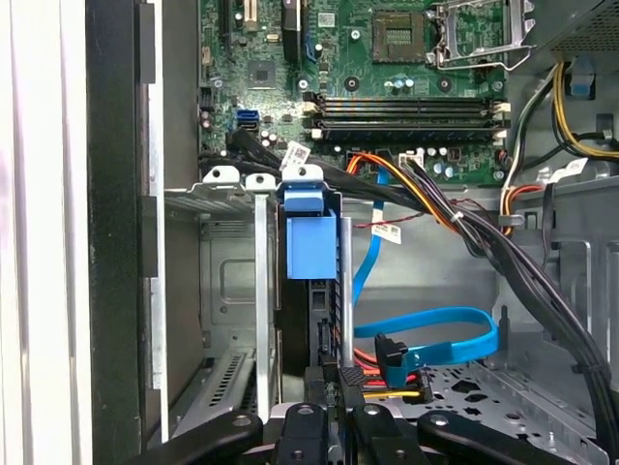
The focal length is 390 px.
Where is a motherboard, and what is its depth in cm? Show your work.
Location: (340, 77)
Endpoints: (199, 93), (503, 93)
Apparent size = 503 − 199 = 304 px
Physical size ≈ 24.1 cm
Depth = focal length × physical size / apparent size = 390 × 24.1 / 304 = 30.9 cm
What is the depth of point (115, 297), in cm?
14.3
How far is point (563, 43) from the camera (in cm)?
26.7
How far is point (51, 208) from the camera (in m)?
0.315
